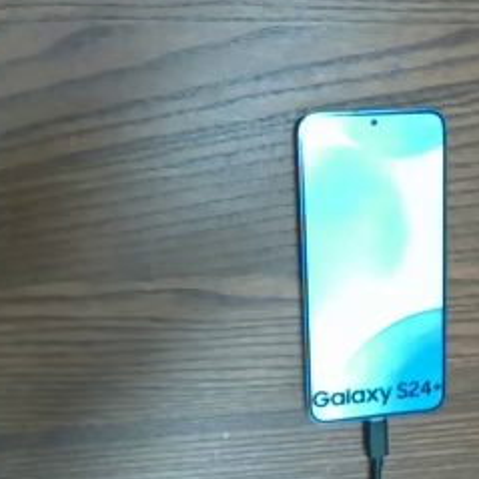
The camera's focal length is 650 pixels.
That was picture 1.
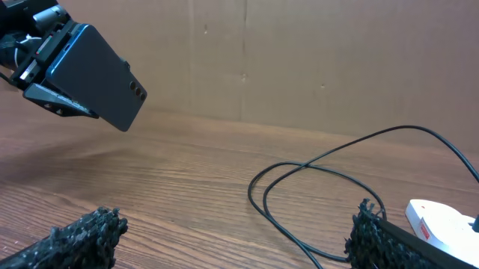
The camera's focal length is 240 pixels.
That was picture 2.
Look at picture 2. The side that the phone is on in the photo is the left.
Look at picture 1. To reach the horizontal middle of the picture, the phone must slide left.
